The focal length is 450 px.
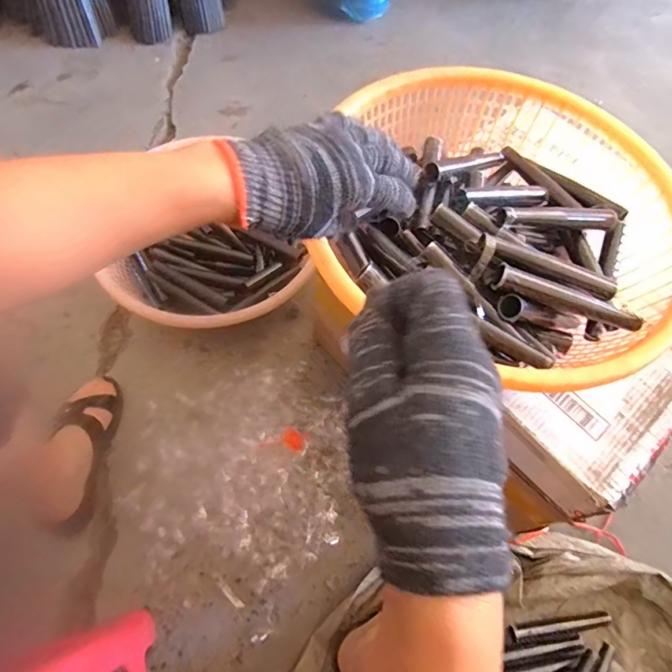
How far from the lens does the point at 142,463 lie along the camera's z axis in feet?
2.34

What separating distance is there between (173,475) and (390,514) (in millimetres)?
610

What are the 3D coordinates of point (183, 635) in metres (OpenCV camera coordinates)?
(-0.211, 0.414, 0.629)

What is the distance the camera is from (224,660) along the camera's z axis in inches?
24.45

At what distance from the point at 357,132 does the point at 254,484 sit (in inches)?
19.82

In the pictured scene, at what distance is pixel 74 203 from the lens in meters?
0.24

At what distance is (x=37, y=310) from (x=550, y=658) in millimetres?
989

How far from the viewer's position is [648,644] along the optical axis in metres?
0.64

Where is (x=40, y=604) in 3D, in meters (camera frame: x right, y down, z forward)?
(-0.416, 0.379, 0.640)

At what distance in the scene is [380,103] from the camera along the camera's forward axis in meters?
0.53

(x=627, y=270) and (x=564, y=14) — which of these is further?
(x=564, y=14)

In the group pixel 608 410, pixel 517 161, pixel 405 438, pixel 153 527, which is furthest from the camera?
pixel 153 527

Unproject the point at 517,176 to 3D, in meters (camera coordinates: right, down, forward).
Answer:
(0.245, -0.216, 0.613)

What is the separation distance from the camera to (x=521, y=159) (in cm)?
58.8

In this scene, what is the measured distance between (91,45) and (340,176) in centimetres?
122.5

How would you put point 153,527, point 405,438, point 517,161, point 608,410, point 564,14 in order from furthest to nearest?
point 564,14 → point 153,527 → point 517,161 → point 608,410 → point 405,438

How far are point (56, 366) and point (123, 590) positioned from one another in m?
0.38

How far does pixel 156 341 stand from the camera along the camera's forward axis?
0.81 m

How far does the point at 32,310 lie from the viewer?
819mm

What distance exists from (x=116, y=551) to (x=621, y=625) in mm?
745

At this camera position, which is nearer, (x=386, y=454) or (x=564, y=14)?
(x=386, y=454)

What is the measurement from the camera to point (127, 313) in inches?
33.18

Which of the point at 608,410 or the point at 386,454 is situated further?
the point at 608,410
